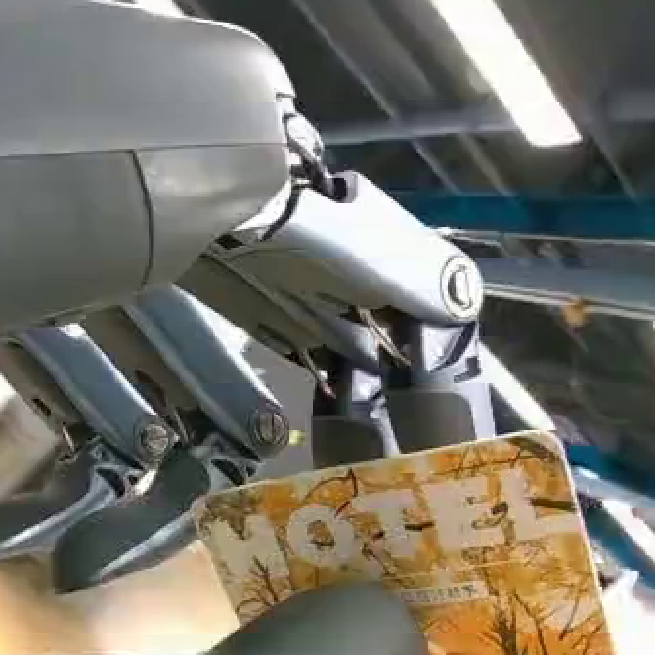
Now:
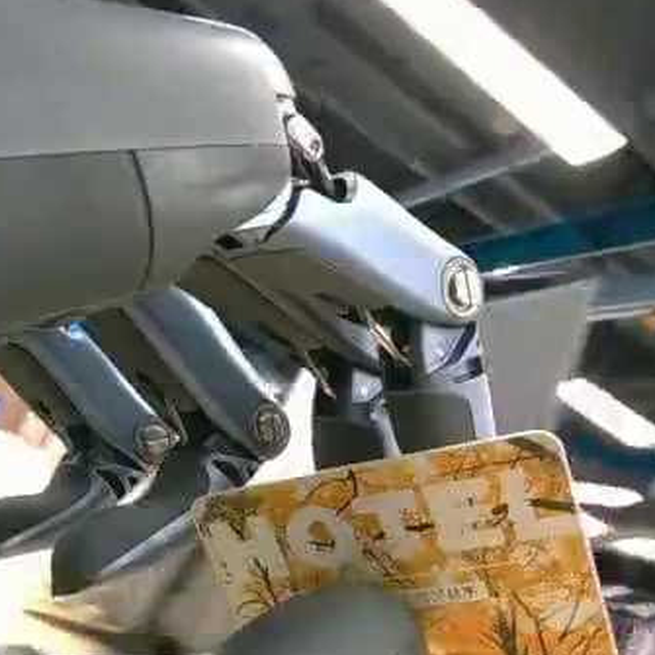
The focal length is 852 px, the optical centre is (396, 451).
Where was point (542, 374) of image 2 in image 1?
hidden
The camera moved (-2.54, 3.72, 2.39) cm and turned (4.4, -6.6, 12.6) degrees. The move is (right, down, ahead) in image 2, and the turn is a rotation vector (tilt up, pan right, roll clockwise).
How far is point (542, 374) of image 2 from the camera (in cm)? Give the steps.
Match in image 1: hidden, so can't triangulate
Estimated depth ≈ 60.7 cm
